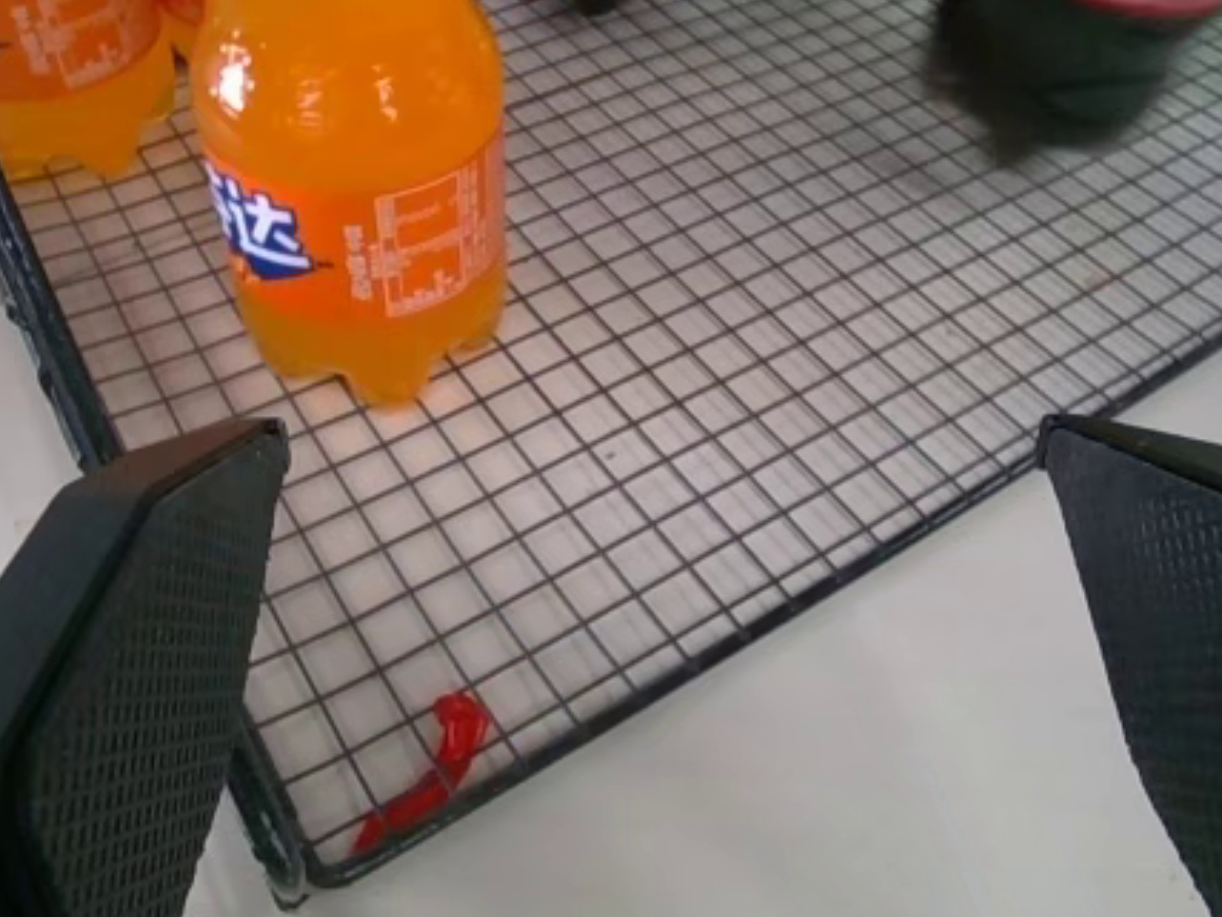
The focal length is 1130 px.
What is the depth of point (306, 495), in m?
0.247
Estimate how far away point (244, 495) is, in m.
0.093
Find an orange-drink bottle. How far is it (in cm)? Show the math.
Pixel: (338, 52)
Edge pixels: (199, 34), (487, 18)
Size in the image = √((487 - 199)² + (34 - 18)²) = 288 px
Real size ≈ 5.3 cm
Distance from the camera = focal length × real size / size in the image = 1130 × 5.3 / 288 = 20.8 cm
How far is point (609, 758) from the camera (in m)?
0.207
